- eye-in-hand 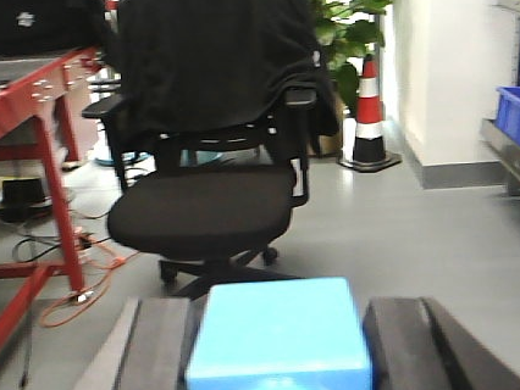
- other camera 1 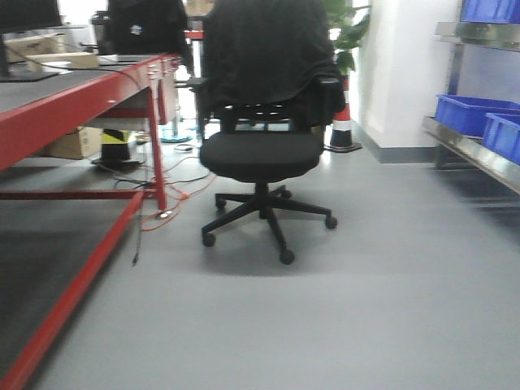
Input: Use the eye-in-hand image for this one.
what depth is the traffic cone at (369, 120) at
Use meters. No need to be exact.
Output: approx. 2.8 m
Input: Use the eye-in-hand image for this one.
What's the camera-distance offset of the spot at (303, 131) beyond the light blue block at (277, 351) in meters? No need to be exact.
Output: approx. 1.6 m
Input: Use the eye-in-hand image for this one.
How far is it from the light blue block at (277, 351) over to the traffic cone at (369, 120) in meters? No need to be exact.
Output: approx. 2.8 m
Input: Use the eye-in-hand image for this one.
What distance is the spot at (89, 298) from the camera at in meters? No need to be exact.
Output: approx. 2.1 m
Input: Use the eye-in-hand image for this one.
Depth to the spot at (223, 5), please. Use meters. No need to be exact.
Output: approx. 1.8 m
